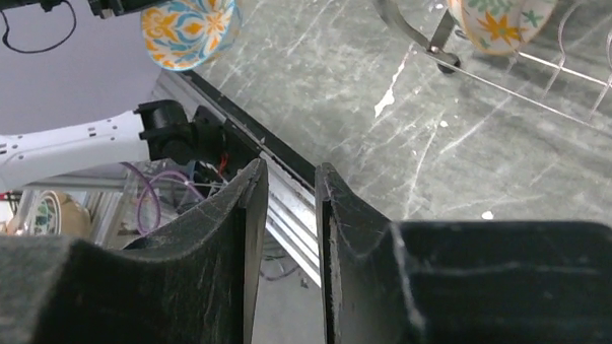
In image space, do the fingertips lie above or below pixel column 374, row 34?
below
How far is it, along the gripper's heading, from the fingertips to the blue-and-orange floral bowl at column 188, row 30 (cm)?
27.0 centimetres
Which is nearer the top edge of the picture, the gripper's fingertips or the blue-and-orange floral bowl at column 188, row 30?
the blue-and-orange floral bowl at column 188, row 30
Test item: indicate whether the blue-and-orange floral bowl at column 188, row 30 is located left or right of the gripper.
left
